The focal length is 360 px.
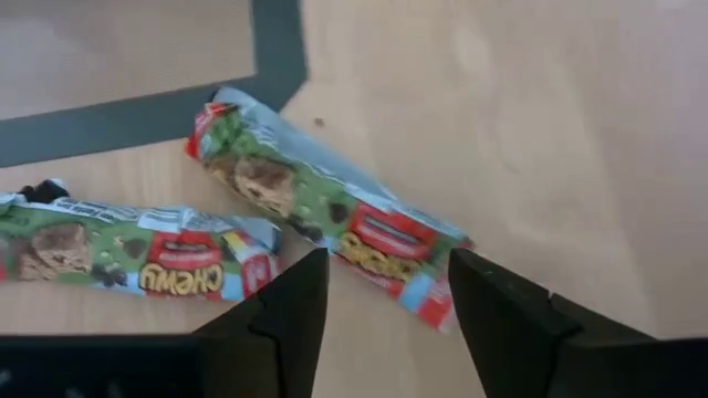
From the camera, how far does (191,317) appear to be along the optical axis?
15.7 cm

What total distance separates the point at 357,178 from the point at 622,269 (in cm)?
11.5

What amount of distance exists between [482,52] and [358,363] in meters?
0.151

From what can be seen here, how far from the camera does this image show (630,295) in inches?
5.66

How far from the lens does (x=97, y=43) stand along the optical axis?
189 mm

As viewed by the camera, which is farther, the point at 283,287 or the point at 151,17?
the point at 151,17

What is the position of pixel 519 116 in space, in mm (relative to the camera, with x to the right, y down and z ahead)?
(74, -39, 162)

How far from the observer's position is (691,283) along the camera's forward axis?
0.143m

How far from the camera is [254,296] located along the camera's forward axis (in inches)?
2.88

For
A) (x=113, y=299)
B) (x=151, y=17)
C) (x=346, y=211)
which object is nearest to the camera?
(x=346, y=211)

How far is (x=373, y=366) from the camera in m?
0.147

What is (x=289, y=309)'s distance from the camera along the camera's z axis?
6.7 centimetres

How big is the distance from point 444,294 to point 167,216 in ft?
0.390

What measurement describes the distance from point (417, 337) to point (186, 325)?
10.0 centimetres

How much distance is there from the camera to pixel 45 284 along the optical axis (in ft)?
0.544

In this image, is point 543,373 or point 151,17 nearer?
point 543,373

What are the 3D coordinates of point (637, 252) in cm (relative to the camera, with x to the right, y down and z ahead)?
(11.6, 2.1, 14.7)

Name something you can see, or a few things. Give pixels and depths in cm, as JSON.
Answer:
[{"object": "red-green bar", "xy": [326, 205], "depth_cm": 13.8}, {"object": "wooden table", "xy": [531, 133], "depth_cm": 16.0}]
